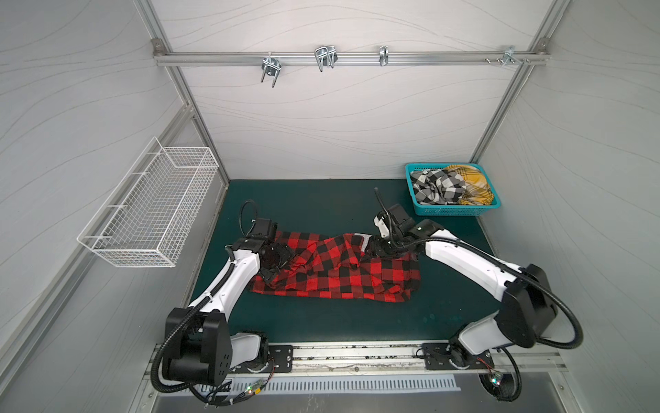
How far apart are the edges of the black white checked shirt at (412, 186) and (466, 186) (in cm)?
21.8
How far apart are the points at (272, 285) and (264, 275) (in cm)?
13.5
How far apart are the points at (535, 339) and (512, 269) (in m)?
0.118
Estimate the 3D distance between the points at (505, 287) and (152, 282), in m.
0.905
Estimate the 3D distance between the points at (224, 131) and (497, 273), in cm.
106.9
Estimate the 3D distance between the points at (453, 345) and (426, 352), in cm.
11.3
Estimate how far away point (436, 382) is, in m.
0.718
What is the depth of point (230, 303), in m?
0.482
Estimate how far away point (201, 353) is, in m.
0.405
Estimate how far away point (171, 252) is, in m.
0.595
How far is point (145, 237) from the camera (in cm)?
65.9
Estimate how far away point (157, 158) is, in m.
0.754
